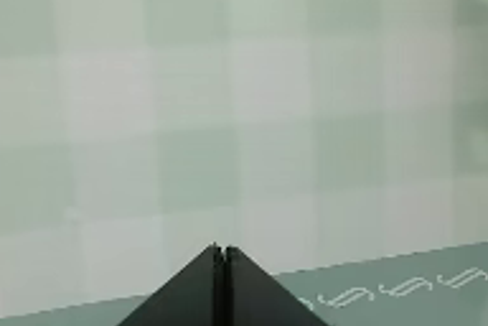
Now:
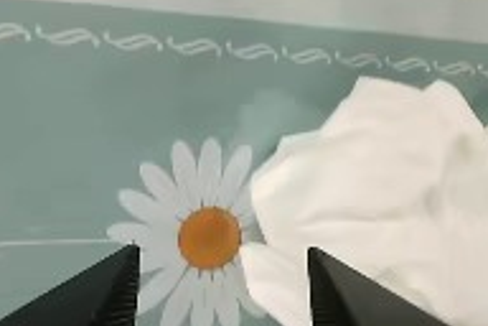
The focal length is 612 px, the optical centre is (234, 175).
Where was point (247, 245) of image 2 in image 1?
out of view
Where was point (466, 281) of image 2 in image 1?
out of view
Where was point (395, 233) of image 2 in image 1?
out of view
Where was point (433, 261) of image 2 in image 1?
out of view
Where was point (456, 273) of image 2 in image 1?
out of view
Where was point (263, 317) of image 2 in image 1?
out of view
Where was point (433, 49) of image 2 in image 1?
[439, 265]
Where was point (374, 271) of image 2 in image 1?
out of view
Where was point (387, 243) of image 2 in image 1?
out of view
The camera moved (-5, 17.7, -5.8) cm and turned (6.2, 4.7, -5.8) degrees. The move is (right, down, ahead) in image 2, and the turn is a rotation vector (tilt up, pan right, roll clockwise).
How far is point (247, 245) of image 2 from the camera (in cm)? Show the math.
In image 1: out of view, so can't triangulate
Depth ≈ 36.2 cm
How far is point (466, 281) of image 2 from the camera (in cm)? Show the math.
In image 1: out of view, so can't triangulate
Depth ≈ 40.7 cm
